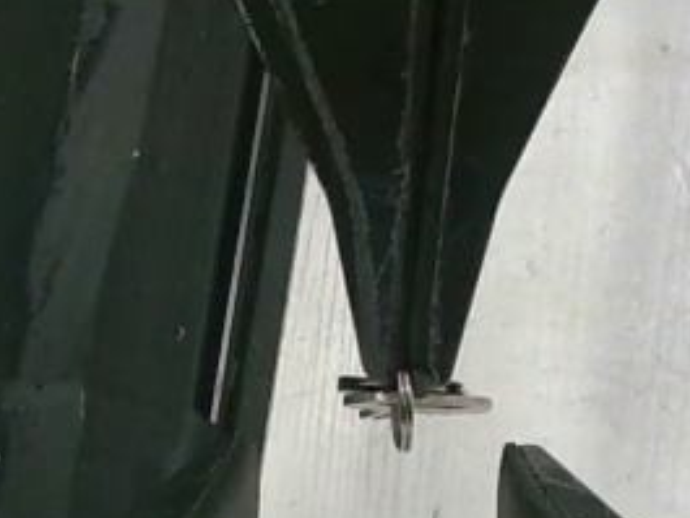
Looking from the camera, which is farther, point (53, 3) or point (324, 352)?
point (53, 3)

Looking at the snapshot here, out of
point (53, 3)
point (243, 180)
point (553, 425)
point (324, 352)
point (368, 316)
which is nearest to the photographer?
point (368, 316)

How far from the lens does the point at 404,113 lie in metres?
0.119

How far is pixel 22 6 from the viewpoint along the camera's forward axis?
0.374 m

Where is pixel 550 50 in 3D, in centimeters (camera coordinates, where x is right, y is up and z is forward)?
(2.3, 2.3, 11.5)

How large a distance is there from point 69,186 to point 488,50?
26.5cm

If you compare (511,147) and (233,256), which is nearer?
(511,147)

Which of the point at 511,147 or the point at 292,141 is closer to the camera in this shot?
the point at 511,147

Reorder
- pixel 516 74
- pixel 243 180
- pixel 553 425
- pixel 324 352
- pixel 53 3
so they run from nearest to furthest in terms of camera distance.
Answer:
1. pixel 516 74
2. pixel 553 425
3. pixel 324 352
4. pixel 243 180
5. pixel 53 3

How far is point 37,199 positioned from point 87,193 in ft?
0.060

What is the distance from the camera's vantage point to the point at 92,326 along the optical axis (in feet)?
1.126

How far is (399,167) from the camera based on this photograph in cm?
12.5

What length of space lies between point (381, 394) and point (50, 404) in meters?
0.209

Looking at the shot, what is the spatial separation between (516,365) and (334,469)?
6.4cm

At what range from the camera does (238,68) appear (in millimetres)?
351

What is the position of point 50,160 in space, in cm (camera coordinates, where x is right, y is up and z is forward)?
(-10.0, 3.3, 35.9)

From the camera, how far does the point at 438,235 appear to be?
134mm

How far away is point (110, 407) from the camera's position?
0.336 metres

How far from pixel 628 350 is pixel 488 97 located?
19.7cm

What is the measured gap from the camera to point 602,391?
0.974 ft

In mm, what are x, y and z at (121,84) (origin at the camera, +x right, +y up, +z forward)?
(-76, 59, 359)

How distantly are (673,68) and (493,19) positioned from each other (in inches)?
8.69

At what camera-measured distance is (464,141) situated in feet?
0.403
